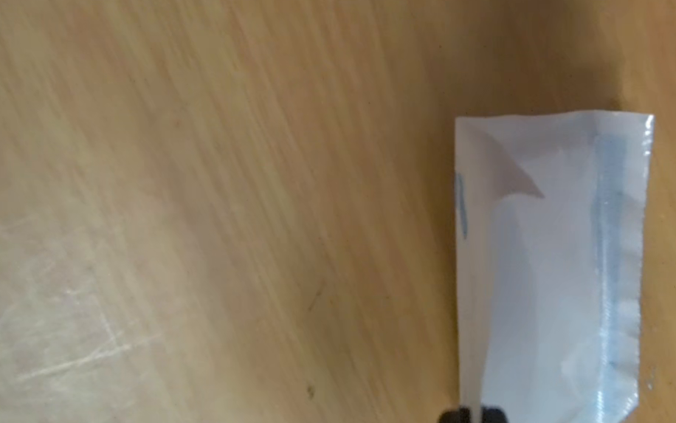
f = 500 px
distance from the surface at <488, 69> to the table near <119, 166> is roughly 10 centimetres
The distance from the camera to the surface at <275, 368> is 14 centimetres.
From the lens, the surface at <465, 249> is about 14 centimetres away.
